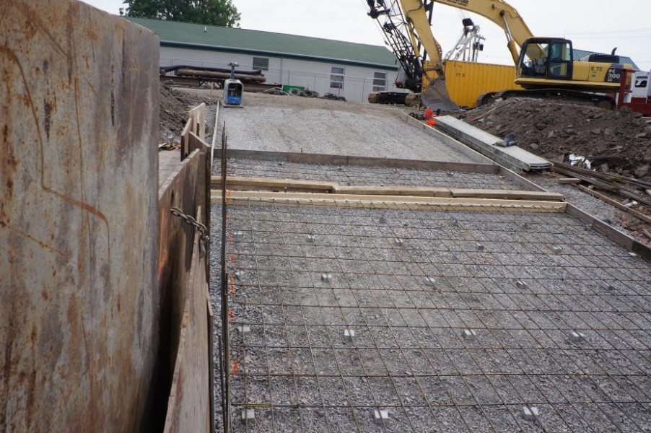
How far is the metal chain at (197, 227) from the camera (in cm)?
249.8
